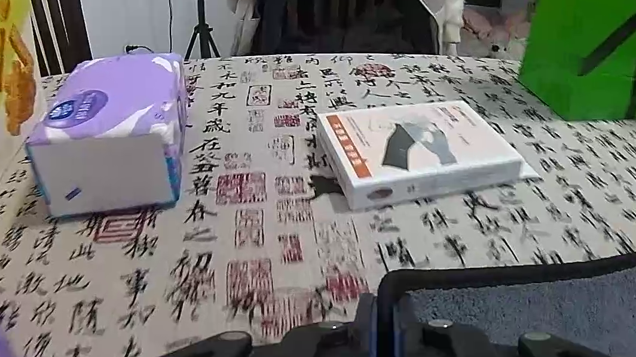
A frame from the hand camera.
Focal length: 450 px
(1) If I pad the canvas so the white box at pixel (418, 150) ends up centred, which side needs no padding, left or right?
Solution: left
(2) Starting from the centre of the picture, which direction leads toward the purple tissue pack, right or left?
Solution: left
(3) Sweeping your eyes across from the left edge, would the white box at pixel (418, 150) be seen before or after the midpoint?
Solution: after
